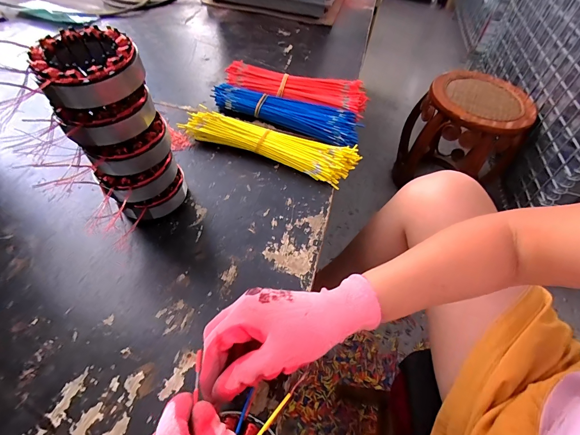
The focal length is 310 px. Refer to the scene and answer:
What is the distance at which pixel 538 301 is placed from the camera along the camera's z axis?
1.255 feet

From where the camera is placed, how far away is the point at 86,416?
27.2 cm

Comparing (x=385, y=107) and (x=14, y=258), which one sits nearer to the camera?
(x=14, y=258)

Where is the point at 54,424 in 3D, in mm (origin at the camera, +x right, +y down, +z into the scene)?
(-202, 177, 267)

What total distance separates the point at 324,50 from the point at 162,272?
0.63 metres

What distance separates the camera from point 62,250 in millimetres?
368

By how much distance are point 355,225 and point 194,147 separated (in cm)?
76.1

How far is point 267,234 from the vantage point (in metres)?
0.40

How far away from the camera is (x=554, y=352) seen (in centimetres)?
36.6

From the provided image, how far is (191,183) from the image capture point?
0.44m

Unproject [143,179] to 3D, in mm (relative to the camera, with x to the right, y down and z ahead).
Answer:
(-161, -42, 343)

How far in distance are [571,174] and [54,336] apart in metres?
1.08

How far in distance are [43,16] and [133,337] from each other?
0.76 metres

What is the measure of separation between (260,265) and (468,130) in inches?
32.57

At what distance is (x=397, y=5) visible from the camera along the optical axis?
7.068ft

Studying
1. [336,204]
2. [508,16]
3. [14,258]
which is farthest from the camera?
[508,16]

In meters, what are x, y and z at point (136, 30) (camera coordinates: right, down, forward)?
(-0.335, -0.407, 0.680)

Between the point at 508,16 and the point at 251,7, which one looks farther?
the point at 508,16

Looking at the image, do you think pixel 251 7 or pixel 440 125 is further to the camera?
pixel 440 125

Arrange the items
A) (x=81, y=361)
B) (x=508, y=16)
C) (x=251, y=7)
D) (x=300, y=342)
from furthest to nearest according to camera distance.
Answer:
1. (x=508, y=16)
2. (x=251, y=7)
3. (x=81, y=361)
4. (x=300, y=342)

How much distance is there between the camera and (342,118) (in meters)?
0.52

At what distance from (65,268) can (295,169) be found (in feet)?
1.03

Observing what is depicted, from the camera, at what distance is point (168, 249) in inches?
14.83
